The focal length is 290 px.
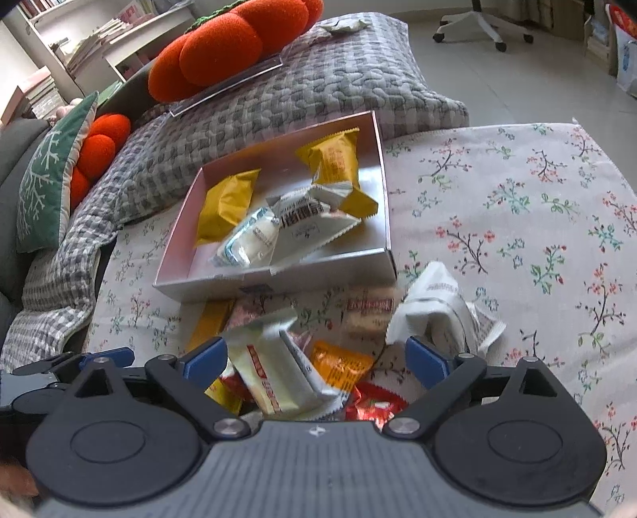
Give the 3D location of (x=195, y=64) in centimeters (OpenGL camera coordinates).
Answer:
(-19.0, 32.7, -35.8)

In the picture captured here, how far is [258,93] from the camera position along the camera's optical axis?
1.253 feet

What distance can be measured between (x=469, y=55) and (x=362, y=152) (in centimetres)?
130.1

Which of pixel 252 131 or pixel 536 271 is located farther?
pixel 252 131

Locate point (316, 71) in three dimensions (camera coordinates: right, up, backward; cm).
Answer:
(0.2, 29.0, -35.9)

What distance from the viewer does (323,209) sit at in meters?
0.226

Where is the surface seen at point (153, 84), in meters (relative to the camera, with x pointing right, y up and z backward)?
(-0.302, 0.348, -0.411)

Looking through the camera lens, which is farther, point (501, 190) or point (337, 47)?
point (337, 47)

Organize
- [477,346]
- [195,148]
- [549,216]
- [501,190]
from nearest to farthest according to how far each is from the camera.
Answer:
[477,346]
[549,216]
[501,190]
[195,148]

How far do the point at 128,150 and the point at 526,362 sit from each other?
79.8cm

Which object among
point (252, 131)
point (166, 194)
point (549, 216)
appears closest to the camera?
point (549, 216)

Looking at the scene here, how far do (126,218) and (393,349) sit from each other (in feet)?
1.625

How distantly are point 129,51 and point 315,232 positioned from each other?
1544 millimetres

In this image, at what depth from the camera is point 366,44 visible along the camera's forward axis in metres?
0.391

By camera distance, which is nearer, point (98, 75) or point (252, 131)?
point (252, 131)

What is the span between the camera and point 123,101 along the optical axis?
2.009ft

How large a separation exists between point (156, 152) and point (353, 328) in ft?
1.461

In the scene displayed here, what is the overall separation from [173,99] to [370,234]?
1.507 feet

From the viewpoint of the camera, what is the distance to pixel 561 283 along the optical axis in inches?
7.18

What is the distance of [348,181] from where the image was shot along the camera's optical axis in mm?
257

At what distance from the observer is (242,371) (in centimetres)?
20.2

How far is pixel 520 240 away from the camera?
8.45 inches

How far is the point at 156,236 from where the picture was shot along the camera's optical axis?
42.4 cm
